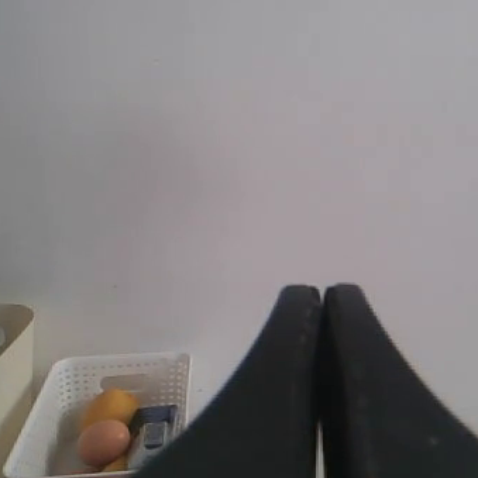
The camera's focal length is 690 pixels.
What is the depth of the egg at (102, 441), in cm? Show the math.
Real size ≈ 4.4 cm
Edges: (90, 425), (115, 458)
Size in the image = sqrt((115 - 90)^2 + (458 - 425)^2) = 41 px
Distance = focal length * real size / size in the image = 690 * 4.4 / 41 = 74.0 cm
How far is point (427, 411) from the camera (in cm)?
7.9
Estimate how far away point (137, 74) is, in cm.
72.4
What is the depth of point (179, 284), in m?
0.77
